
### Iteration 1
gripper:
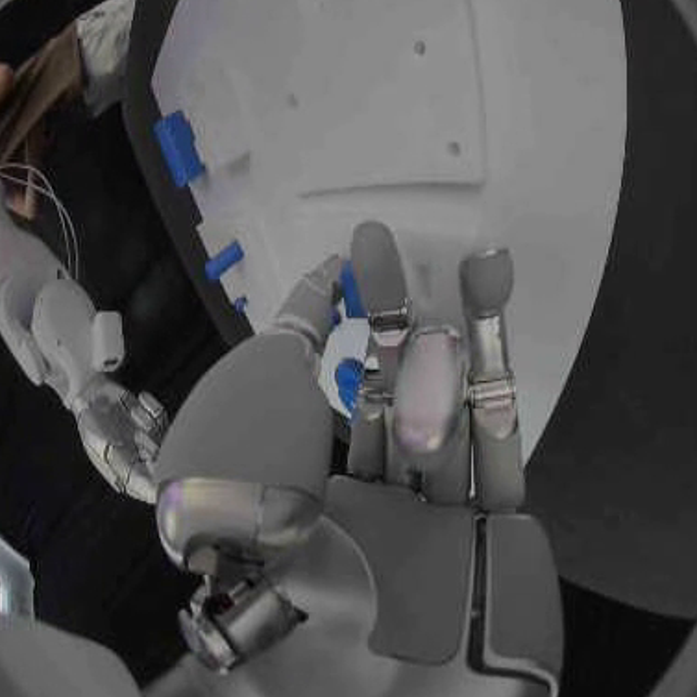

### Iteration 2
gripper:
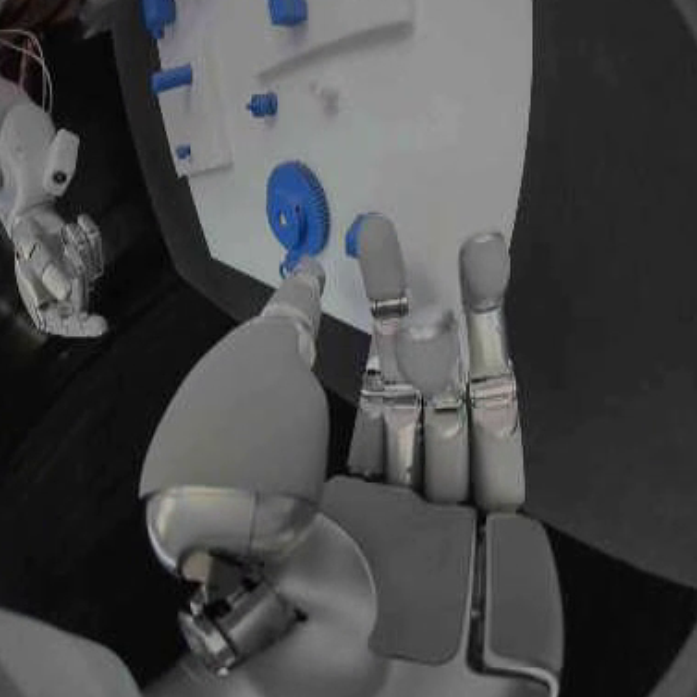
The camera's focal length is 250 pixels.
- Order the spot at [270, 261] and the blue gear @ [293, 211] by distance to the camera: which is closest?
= blue gear @ [293, 211]
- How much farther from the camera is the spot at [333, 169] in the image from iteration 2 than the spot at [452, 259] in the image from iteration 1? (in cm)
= 4.8
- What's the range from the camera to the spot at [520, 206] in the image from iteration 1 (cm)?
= 8.1
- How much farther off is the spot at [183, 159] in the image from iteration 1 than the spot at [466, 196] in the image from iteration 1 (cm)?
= 7.8
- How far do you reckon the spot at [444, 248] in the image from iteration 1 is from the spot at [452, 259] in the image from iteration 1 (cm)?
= 0.5
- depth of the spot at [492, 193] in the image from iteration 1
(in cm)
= 8.6
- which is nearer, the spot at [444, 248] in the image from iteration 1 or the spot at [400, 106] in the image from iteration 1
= spot at [400, 106] in the image from iteration 1
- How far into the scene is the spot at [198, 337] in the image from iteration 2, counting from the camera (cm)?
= 99.8
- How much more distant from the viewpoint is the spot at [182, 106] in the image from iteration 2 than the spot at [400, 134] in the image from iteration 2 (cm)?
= 7.6
